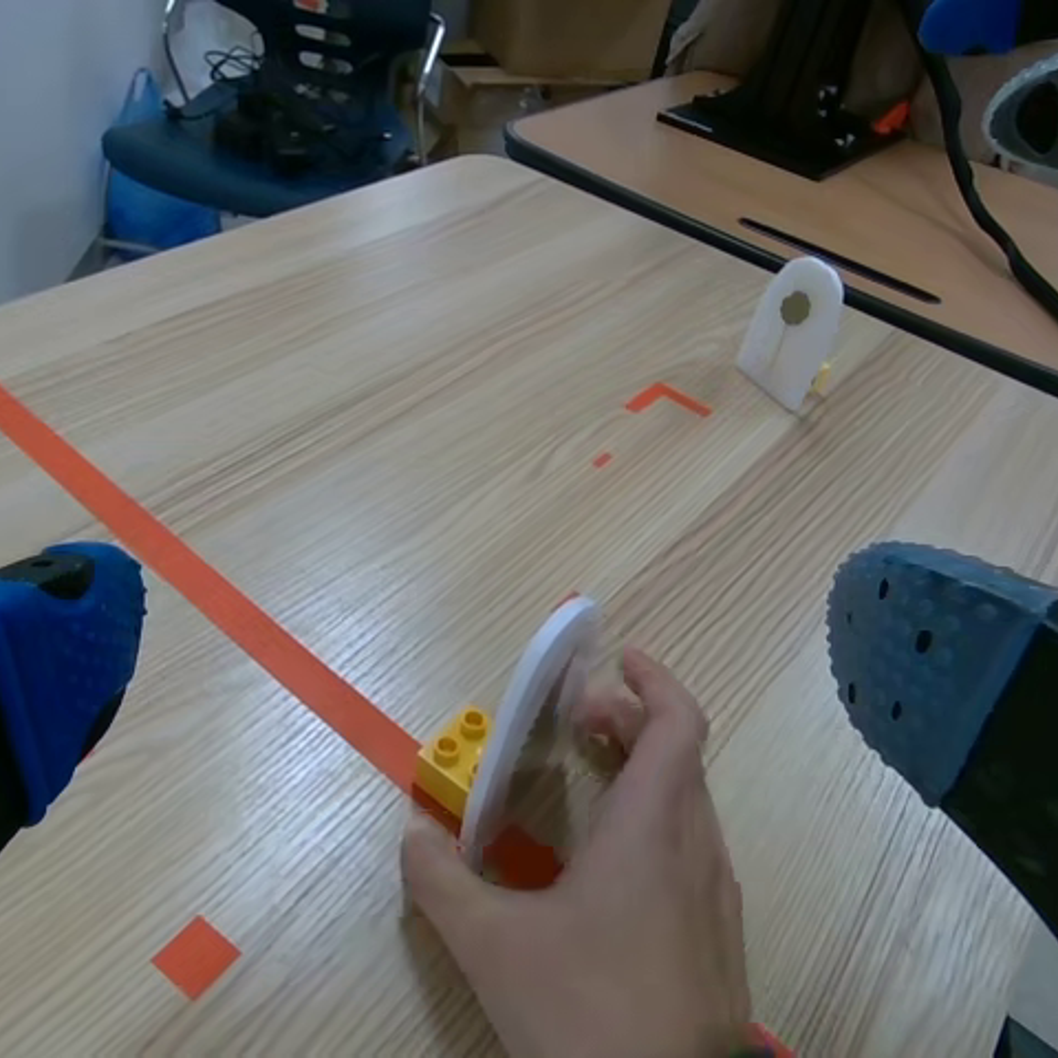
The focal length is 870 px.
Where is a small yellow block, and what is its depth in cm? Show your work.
Pixel: (448, 759)
Endpoints: (436, 799), (465, 709)
Size in the image = sqrt((465 - 436)^2 + (799 - 709)^2) = 95 px
Actual size ≈ 3.4 cm
Depth = focal length * actual size / size in the image = 870 * 3.4 / 95 = 31.1 cm
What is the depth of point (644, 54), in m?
2.001
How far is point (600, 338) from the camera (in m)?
0.582
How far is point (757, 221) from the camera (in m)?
0.755
